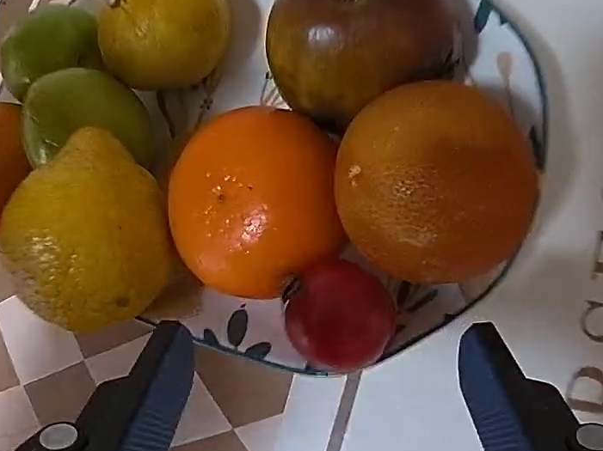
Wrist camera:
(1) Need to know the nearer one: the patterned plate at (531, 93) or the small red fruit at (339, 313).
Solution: small red fruit
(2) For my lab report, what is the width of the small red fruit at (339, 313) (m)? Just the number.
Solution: 0.031
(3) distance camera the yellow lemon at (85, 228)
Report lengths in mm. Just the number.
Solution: 152
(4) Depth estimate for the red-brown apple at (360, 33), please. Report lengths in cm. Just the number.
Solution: 15.1
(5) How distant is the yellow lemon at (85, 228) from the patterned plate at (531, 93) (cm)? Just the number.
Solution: 14.9
